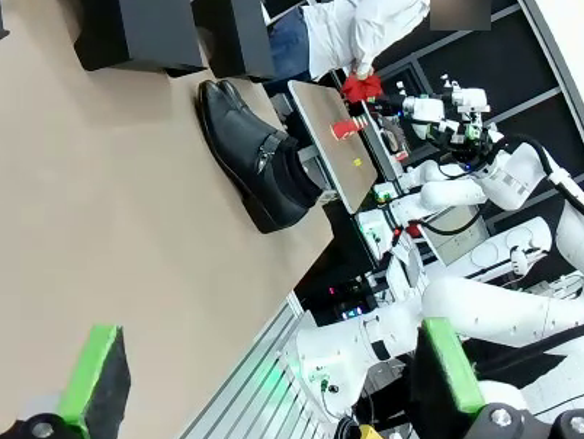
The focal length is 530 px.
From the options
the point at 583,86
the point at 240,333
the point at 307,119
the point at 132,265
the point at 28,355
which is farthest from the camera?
the point at 583,86

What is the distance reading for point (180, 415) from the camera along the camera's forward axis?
47.7 centimetres

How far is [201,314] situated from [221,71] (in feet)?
1.76

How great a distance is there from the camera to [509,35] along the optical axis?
4.03m

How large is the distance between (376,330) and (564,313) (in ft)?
1.22

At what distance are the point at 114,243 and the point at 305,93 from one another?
1.74 m

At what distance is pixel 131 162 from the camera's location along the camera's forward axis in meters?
0.58

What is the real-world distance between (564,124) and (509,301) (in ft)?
12.23

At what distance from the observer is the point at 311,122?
2.03 meters

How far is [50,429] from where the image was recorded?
0.10m

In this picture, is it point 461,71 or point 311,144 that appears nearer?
point 311,144

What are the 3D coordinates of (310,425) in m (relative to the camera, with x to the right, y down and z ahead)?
(0.039, 0.417, 1.014)

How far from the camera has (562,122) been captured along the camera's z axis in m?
4.01

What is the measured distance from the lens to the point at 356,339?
104.4 cm

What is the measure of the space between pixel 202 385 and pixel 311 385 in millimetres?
541

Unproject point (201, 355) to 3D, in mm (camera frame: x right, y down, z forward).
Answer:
(-98, 148, 554)

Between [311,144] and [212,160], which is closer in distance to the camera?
[212,160]

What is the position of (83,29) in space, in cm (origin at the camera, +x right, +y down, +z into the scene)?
(-24.3, -22.0, 55.4)

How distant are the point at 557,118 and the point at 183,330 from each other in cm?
431.3

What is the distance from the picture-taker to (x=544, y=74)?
4.01 meters

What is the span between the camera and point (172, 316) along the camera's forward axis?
538 mm

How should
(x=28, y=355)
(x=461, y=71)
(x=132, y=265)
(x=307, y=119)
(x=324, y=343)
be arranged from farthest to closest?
(x=461, y=71)
(x=307, y=119)
(x=324, y=343)
(x=132, y=265)
(x=28, y=355)
